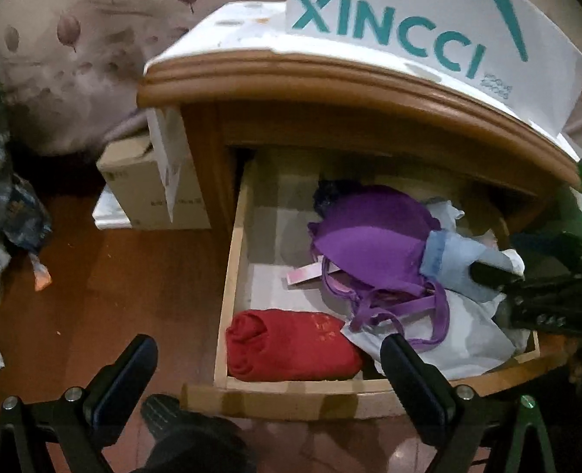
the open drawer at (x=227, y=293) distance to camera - 21.6 cm
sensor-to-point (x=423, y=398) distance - 6.7 cm
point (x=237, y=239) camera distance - 24.7 cm
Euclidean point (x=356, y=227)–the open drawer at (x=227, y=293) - 13.6 cm
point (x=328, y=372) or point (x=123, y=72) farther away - point (x=123, y=72)
